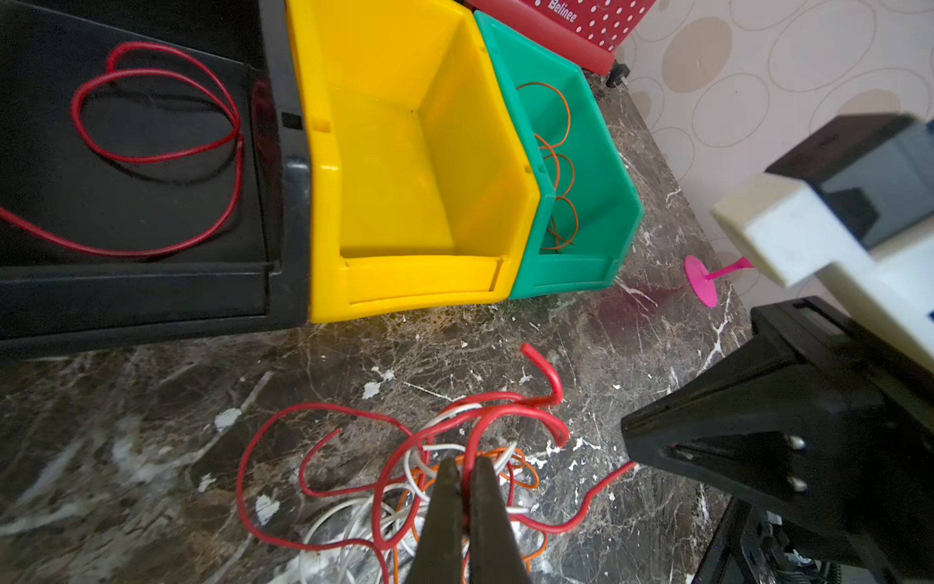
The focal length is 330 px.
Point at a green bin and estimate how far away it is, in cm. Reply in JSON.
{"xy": [601, 167], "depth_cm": 27.0}
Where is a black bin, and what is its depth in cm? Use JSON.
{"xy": [152, 298], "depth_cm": 11.1}
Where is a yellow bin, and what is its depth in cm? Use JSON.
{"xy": [455, 126], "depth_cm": 23.2}
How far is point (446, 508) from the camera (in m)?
0.075
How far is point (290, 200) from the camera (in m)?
0.118
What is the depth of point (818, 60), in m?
0.471
